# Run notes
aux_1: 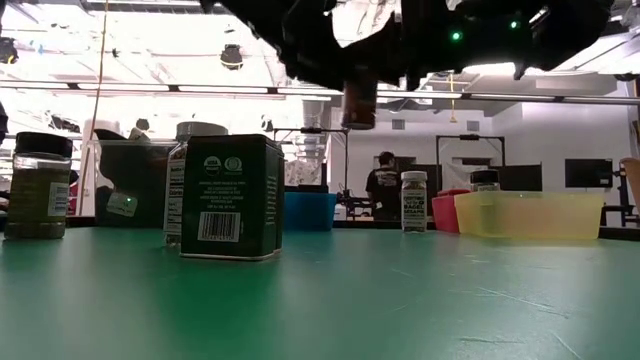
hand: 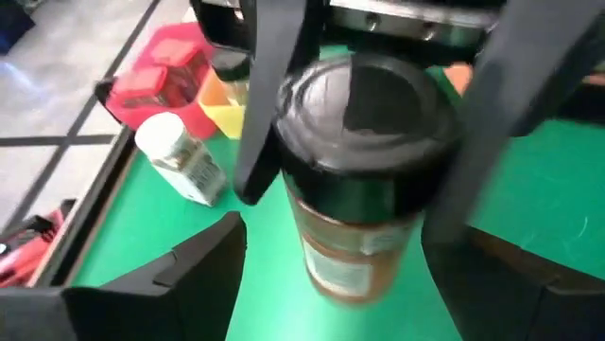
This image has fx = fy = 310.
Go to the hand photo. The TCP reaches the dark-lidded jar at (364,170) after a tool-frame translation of 0.3 centimeters right, 3.3 centimeters up and 3.5 centimeters back.
